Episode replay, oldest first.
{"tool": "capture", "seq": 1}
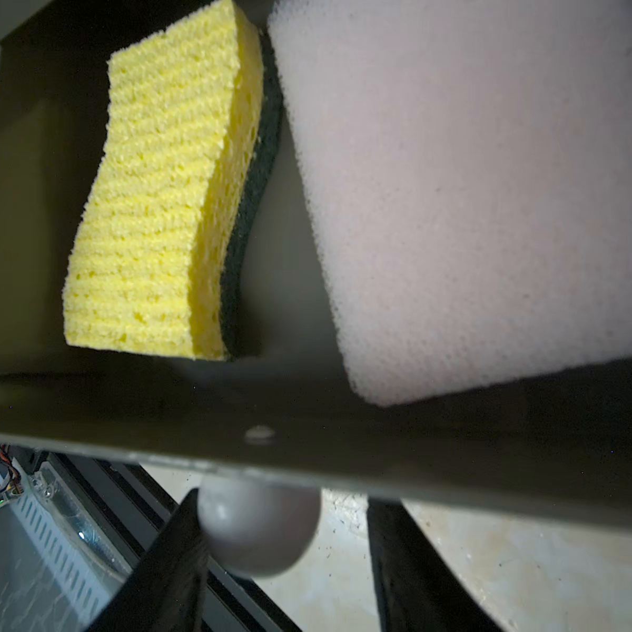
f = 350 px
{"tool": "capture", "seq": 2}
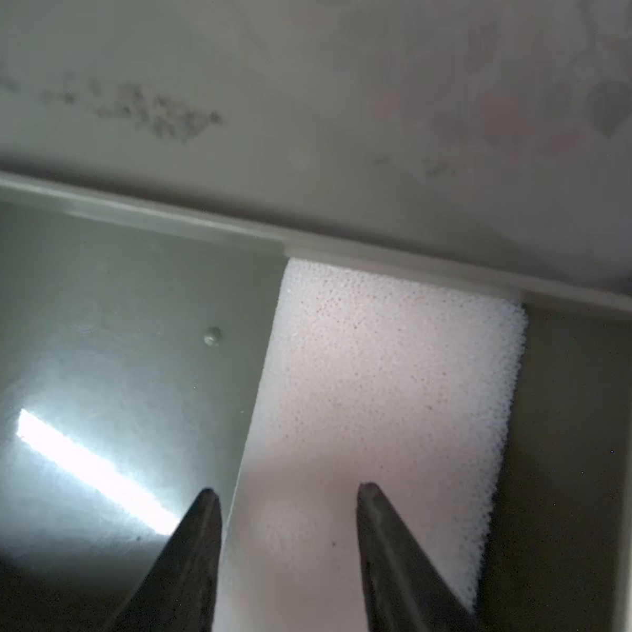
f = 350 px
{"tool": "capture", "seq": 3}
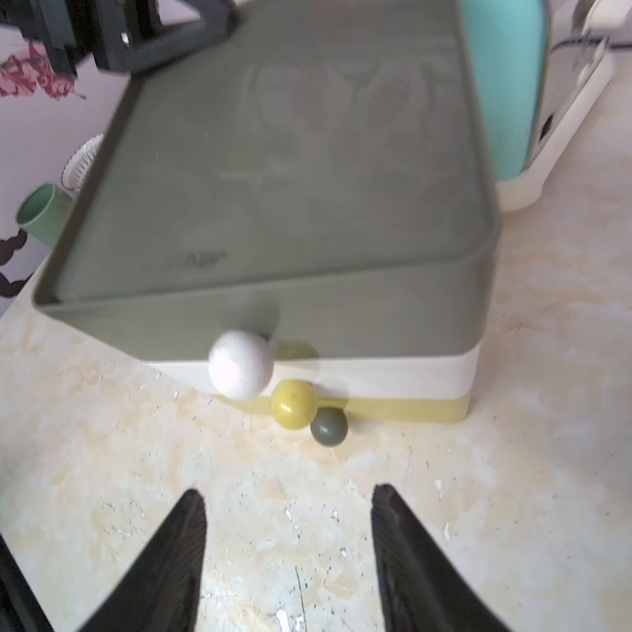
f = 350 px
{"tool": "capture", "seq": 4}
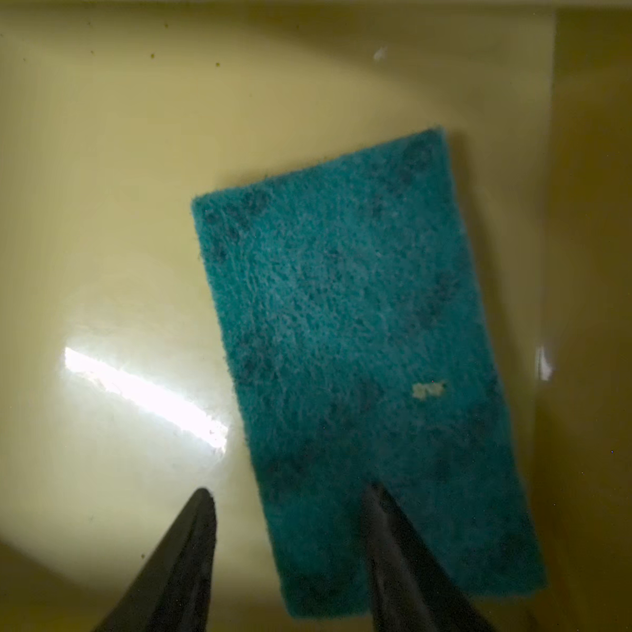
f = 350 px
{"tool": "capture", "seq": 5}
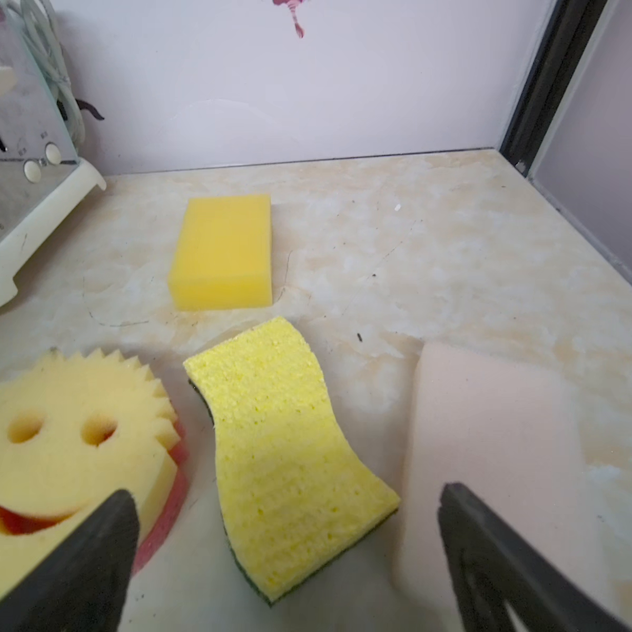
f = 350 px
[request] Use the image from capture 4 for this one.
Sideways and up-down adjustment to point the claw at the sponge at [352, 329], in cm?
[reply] right 1.6 centimetres and up 4.2 centimetres
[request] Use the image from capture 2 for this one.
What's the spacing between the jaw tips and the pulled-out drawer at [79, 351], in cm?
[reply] 8.6 centimetres
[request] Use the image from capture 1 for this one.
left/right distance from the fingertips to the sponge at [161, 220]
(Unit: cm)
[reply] left 4.3 centimetres
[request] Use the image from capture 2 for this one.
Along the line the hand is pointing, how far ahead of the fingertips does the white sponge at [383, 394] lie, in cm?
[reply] 3.0 centimetres
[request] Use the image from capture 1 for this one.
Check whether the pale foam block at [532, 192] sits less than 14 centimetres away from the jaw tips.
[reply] yep
